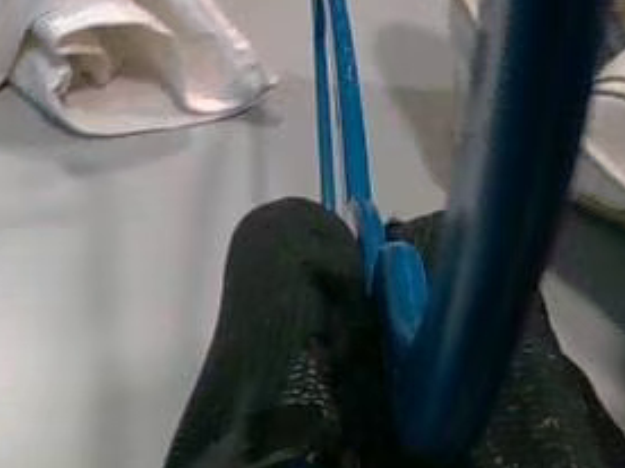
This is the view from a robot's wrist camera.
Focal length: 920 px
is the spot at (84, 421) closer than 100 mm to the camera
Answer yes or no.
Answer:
No
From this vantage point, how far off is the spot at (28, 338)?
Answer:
221 mm
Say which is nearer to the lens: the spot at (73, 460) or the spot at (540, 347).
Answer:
The spot at (540, 347)
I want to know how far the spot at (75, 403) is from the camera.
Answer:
210 mm
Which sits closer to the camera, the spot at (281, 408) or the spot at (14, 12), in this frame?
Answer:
The spot at (281, 408)
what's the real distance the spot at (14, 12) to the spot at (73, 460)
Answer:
140 mm
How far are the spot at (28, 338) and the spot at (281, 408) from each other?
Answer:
174 mm
